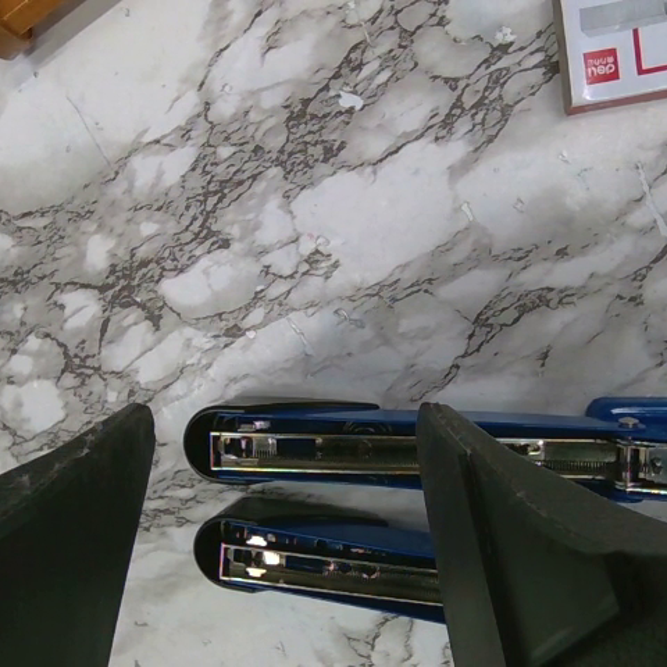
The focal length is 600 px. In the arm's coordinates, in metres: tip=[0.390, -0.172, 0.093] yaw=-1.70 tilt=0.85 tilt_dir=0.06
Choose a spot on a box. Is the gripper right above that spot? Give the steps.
Box: at (648, 49)
Where the gripper would land: (336, 382)
Error right in the picture ≈ 0.099 m
Error up in the picture ≈ 0.107 m
Picture right, in the arm's axes = (cos(yaw), sin(yaw)) = (cos(-1.70), sin(-1.70)) = (-0.129, -0.992)
Picture up, in the arm's axes = (-sin(yaw), cos(yaw)) = (0.992, -0.129)
Move = error right · picture right + error up · picture up = 0.099 · (-0.129, -0.992) + 0.107 · (0.992, -0.129) = (0.093, -0.112) m
Target = tip + move = (0.390, -0.172) + (0.093, -0.112) = (0.483, -0.284) m
Distance to move = √(0.093² + (-0.112)²) = 0.146 m
Lined up (within 0.02 m)? 0.146 ≥ 0.02, so no
